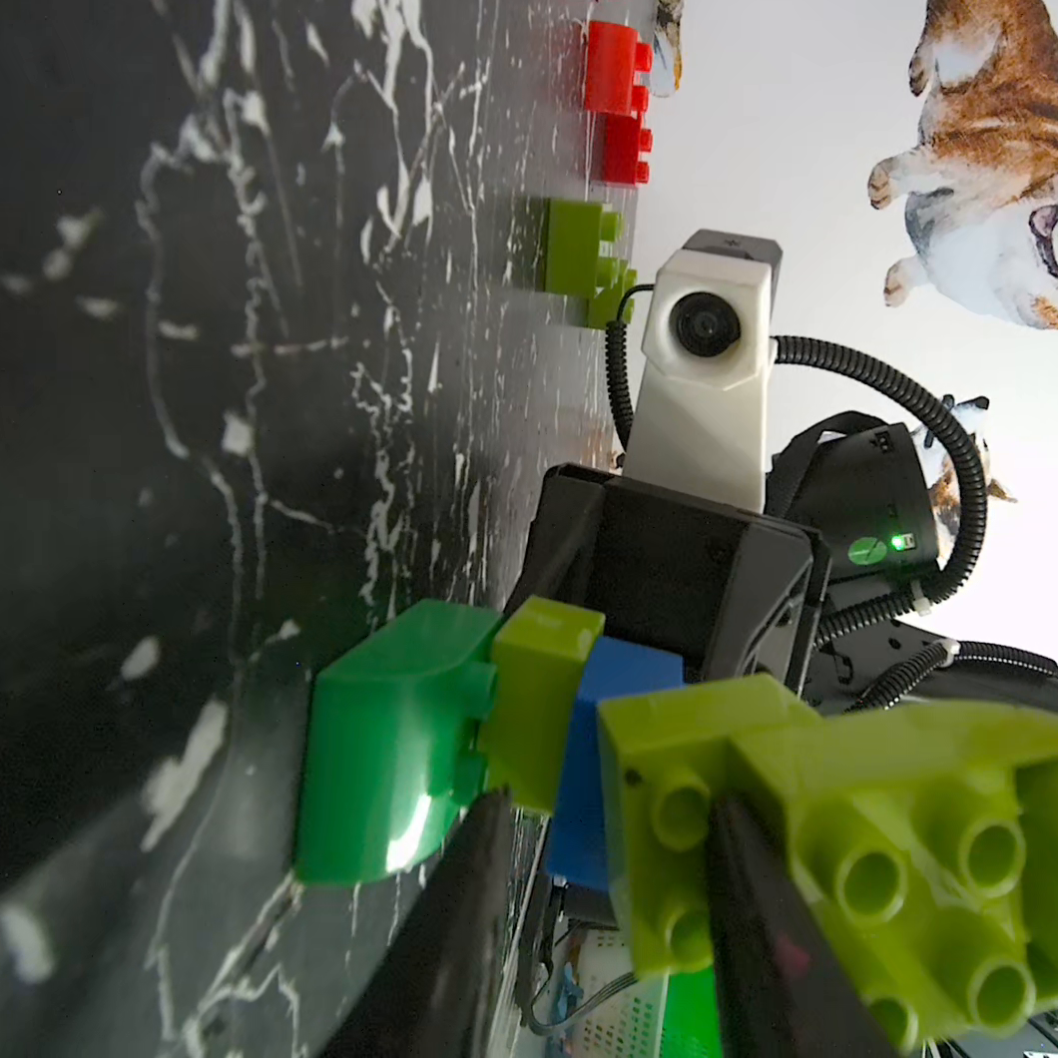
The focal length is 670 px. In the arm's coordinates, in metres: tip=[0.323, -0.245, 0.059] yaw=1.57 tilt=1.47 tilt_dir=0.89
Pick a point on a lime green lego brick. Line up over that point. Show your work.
Lime green lego brick: at (542, 644)
Spot straight below the gripper: (610, 825)
Error right in the image ≈ 0.026 m (measured parallel to the ground, though from here the point appears left of the landing spot)
Error up in the image ≈ -0.022 m (measured parallel to the ground, though from here the point appears above the landing spot)
Image right, in the arm's axes = (cos(yaw), sin(yaw)) = (cos(1.57), sin(1.57)) = (0.001, 1.000)
Image up, in the arm's axes = (-sin(yaw), cos(yaw)) = (-1.000, 0.001)
Move = error right · image right + error up · image up = 0.026 · (0.001, 1.000) + (-0.022) · (-1.000, 0.001) = (0.022, 0.026) m
Target = tip + move = (0.323, -0.245) + (0.022, 0.026) = (0.345, -0.219) m
Length of the move = √(0.022² + 0.026²) = 0.034 m
Lined up already (within 0.02 m)? 0.034 ≥ 0.02, so no
